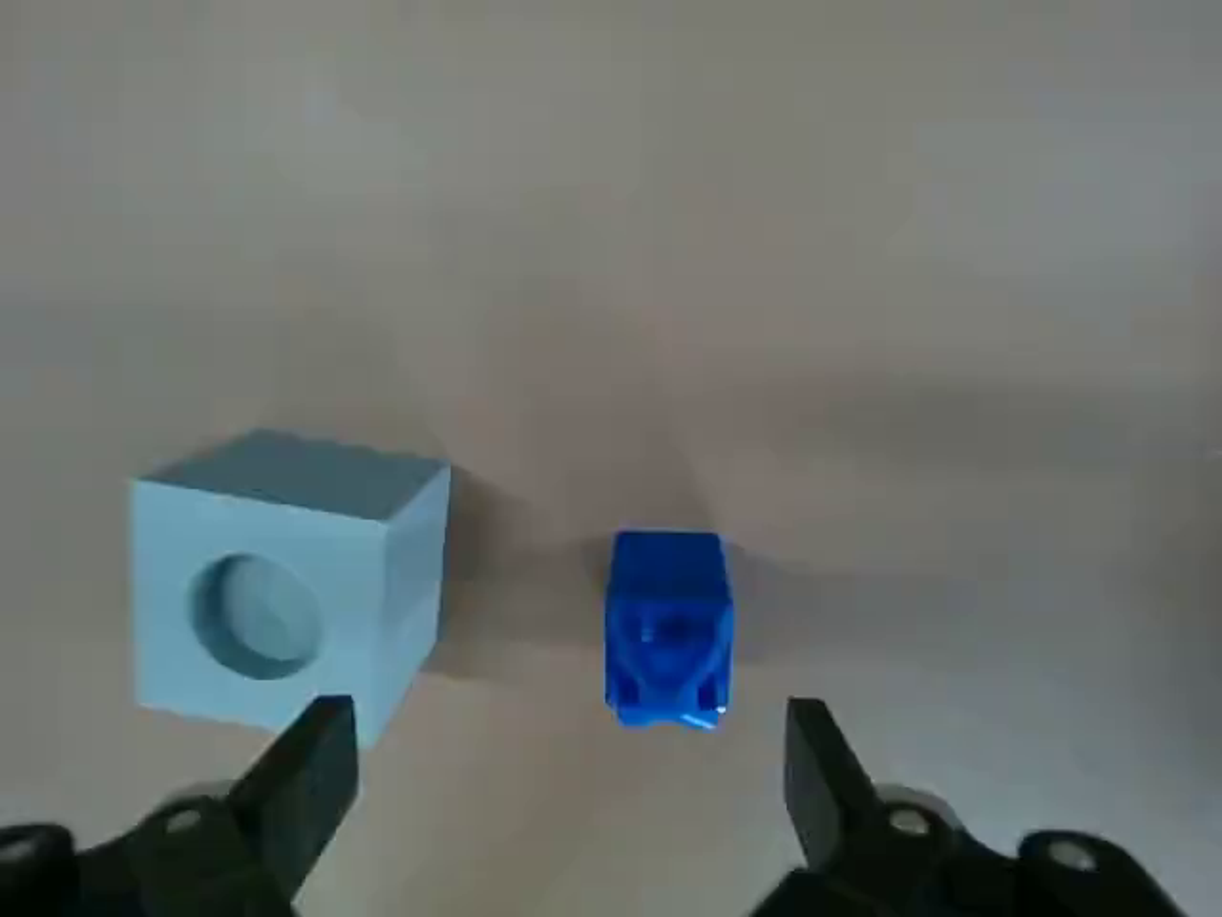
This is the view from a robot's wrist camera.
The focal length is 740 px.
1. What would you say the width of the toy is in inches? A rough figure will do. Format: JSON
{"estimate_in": 2}
